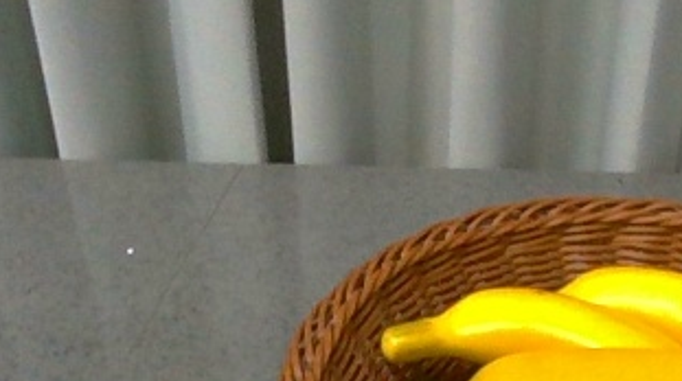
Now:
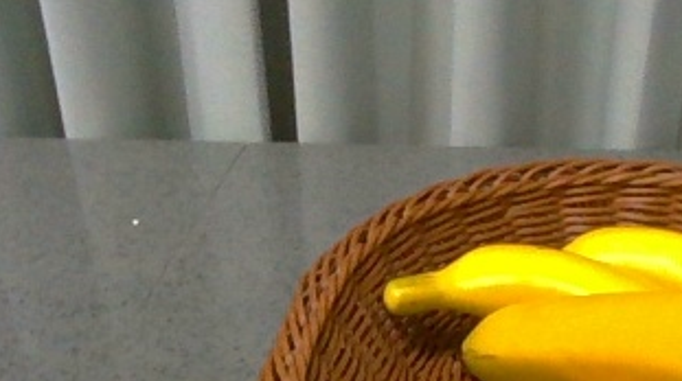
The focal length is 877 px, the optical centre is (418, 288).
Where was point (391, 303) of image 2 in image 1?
[388, 351]
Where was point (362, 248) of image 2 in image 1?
[359, 294]
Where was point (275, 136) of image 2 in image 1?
[271, 157]
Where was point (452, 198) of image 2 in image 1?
[451, 238]
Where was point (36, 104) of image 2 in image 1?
[28, 119]
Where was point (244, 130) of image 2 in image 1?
[240, 150]
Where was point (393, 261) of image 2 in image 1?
[391, 305]
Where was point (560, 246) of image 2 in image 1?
[559, 286]
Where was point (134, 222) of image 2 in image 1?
[129, 251]
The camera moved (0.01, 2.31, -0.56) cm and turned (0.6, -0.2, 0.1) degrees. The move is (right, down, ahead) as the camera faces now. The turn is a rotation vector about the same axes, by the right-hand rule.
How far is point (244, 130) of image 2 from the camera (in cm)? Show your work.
In image 1: (240, 150)
Lens distortion: small
Corrected for the turn = (240, 150) rotated by (-0.6, 0.2, -0.1) degrees = (243, 160)
Shift in y = 160 − 130 = 30 px
Pixels from centre = 160 − 288 = -128 px
Depth = (focal length × move down − pixels from centre × move ahead) / shift = (877 × 2.31 − (-128) × (-0.56)) / 30 = (2025.87 − 71.68) / 30 = 1954.19 / 30 = 65.1 cm
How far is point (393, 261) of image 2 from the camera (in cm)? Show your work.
In image 1: (391, 305)
Lens distortion: small
Corrected for the turn = (391, 305) rotated by (-0.6, 0.2, -0.1) degrees = (394, 314)
Shift in y = 314 − 261 = 53 px
Pixels from centre = 314 − 288 = 26 px
Depth = (focal length × move down − pixels from centre × move ahead) / shift = (877 × 2.31 − 26 × (-0.56)) / 53 = (2025.87 − (-14.56)) / 53 = 2040.43 / 53 = 38.5 cm
